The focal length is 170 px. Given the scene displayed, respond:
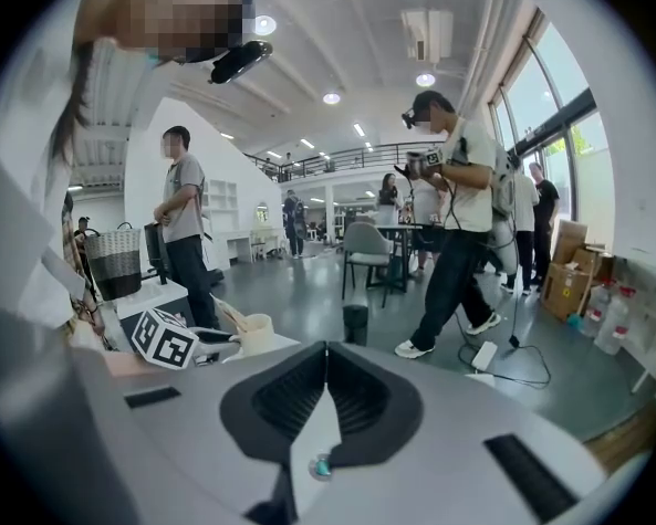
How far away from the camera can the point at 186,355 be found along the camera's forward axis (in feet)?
0.61

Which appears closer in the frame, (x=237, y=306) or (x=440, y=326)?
(x=440, y=326)

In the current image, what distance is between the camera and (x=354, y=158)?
5.58m

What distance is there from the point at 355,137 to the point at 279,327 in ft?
23.05

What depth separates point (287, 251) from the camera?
4690mm

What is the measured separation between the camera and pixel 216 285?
2209 mm

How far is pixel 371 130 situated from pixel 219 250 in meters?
6.49

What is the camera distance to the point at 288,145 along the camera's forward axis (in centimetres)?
634.7

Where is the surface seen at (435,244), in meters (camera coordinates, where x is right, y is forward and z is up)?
(1.413, 1.967, 0.231)

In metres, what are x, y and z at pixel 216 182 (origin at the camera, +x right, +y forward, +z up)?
(-2.291, 2.858, 1.623)

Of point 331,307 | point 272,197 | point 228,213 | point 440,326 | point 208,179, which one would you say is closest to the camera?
point 440,326

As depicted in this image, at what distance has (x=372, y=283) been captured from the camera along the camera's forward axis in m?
2.00

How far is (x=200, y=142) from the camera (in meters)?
2.33

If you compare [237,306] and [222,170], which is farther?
[222,170]

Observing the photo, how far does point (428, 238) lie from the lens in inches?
78.40

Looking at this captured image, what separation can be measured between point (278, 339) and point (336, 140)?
7.40m

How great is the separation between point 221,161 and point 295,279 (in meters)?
3.00

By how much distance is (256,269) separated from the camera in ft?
10.16

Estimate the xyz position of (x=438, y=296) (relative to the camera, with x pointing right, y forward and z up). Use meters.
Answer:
(0.577, 0.768, -0.181)

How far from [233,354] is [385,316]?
4.309 ft

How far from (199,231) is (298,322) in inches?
40.42

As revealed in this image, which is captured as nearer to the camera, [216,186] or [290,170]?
[216,186]

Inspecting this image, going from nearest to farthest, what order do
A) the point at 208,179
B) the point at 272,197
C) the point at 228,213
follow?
the point at 208,179 → the point at 228,213 → the point at 272,197
